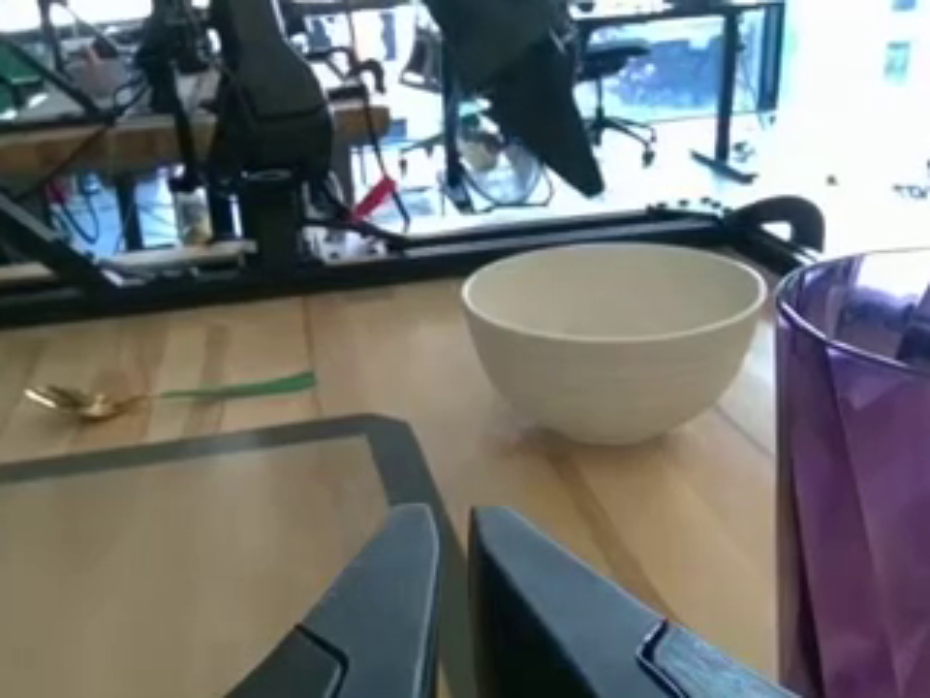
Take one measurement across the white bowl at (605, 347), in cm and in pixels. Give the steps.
Physical span ≈ 13.0 cm
Edge pixels: (475, 344), (748, 344)
Apparent span = 748 - 475 = 273 px
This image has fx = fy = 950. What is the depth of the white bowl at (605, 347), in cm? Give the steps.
Distance from the camera = focal length * physical span / apparent span = 950 * 13.0 / 273 = 45.2 cm
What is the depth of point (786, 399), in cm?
20.3
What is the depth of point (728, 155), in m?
4.29
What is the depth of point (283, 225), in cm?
73.4
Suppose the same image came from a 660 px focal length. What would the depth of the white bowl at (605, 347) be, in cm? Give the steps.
Distance from the camera = focal length * physical span / apparent span = 660 * 13.0 / 273 = 31.4 cm
